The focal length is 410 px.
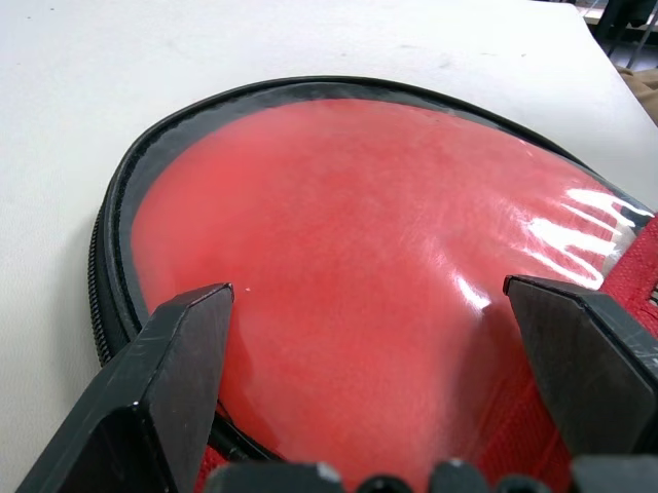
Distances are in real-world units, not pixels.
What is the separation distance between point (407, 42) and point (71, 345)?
0.289 metres

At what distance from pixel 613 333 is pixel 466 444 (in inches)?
1.61

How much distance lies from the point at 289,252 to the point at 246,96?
0.090 metres

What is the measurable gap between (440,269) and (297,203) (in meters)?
0.049

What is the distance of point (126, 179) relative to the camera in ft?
0.421

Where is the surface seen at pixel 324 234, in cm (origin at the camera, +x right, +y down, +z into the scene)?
(-0.1, -0.4, 12.5)

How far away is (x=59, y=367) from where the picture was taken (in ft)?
0.343

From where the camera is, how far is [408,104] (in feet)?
0.623

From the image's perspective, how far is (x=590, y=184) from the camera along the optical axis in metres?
0.156

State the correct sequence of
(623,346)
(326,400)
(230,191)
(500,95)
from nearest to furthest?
(623,346)
(326,400)
(230,191)
(500,95)

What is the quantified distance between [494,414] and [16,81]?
0.252 metres

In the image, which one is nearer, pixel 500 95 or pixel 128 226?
pixel 128 226

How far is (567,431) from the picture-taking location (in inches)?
3.03

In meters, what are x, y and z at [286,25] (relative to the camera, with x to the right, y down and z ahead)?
(-0.031, -0.162, 0.295)

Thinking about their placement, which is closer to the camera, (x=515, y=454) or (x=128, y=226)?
(x=515, y=454)

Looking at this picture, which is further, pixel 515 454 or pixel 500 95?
pixel 500 95

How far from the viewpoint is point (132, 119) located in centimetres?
19.1

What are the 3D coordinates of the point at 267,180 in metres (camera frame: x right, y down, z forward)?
(-0.021, -0.023, 0.139)

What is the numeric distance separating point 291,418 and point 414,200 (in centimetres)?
8.1

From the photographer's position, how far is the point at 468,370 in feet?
0.330

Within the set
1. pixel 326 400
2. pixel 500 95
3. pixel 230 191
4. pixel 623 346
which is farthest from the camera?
pixel 500 95

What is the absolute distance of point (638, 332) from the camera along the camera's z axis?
0.067 m

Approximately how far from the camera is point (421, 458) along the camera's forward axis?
84 millimetres
